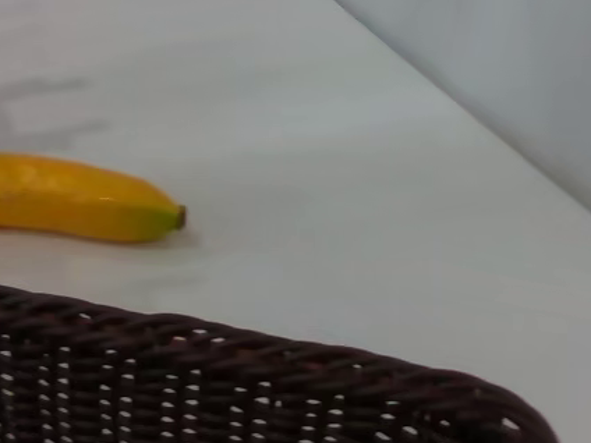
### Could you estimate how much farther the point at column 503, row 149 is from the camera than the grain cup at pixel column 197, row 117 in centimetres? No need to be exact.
No grain cup in view.

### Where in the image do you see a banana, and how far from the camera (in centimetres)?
column 24, row 197, 46 cm

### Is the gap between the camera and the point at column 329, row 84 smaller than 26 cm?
Nope.

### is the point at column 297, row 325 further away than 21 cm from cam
Yep.

